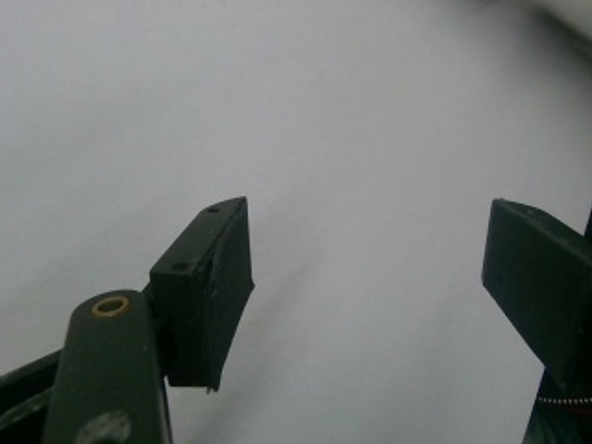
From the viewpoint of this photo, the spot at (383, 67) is 244 millimeters away.
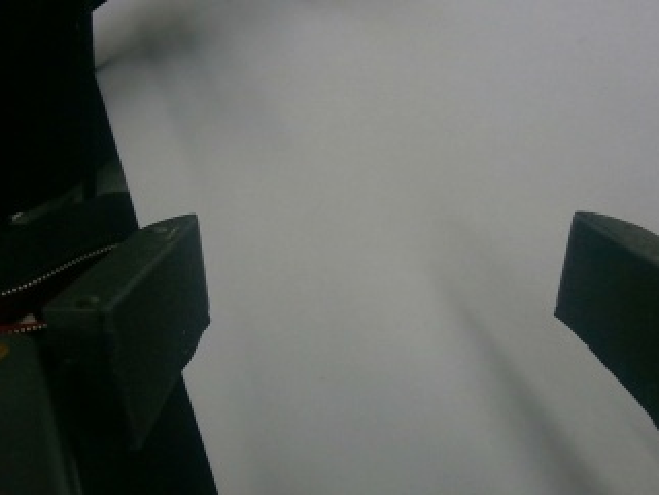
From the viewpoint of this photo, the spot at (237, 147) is 274 millimeters away.
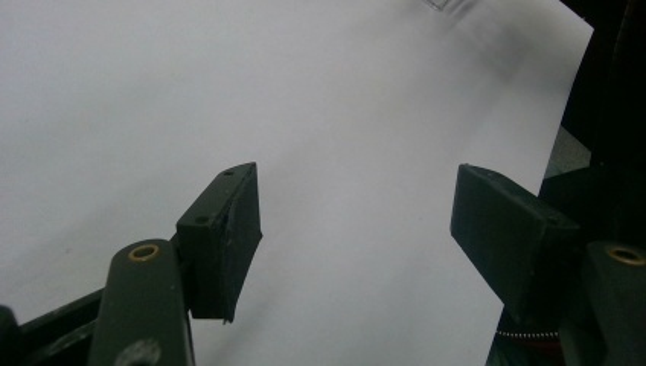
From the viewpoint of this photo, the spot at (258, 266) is 158 millimeters away.
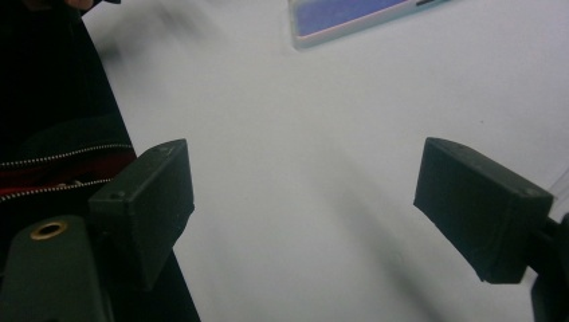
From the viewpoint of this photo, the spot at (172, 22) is 356 millimeters away.
